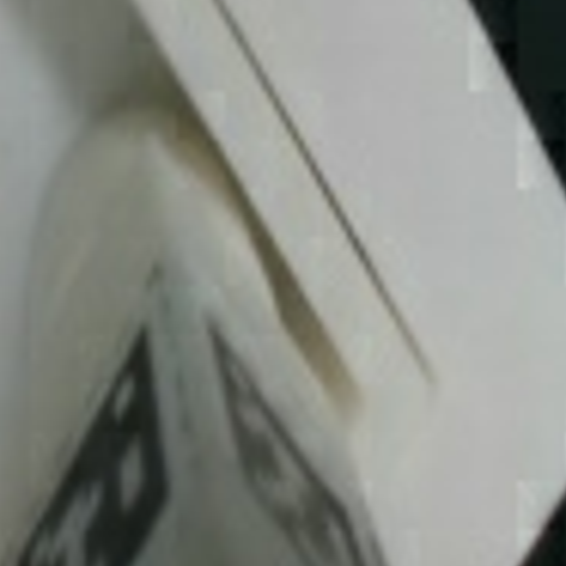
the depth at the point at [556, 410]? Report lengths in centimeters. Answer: 13.5
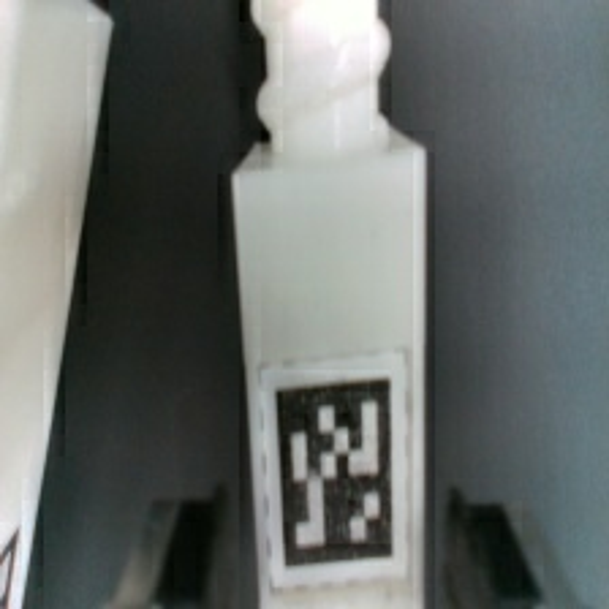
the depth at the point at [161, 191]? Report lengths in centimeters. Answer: 10.4
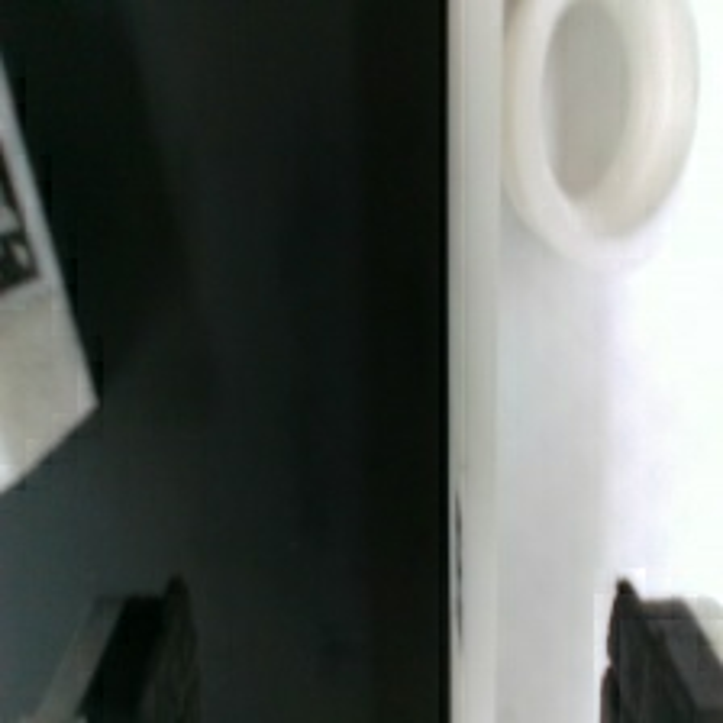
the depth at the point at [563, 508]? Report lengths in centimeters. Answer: 12.1
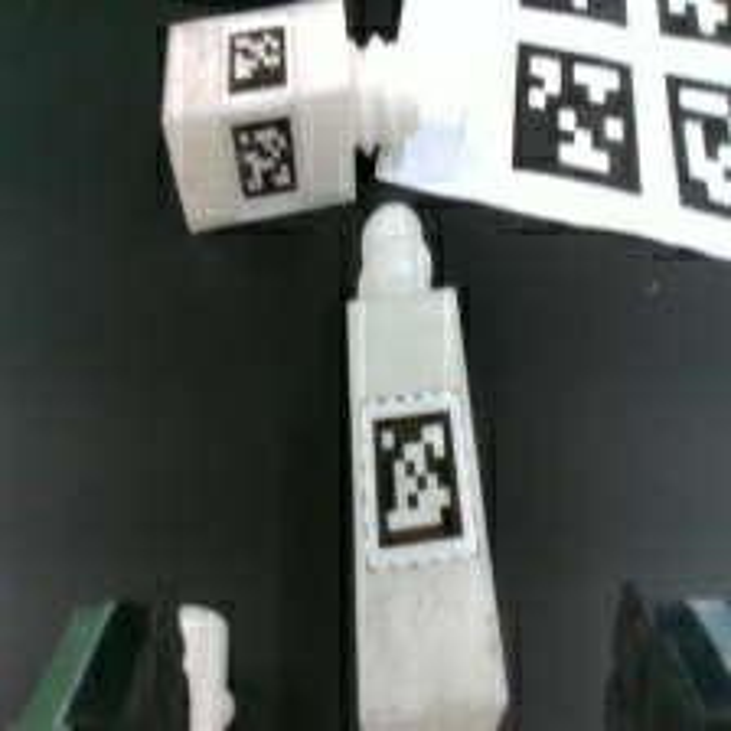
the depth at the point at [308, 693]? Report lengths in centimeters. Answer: 13.7
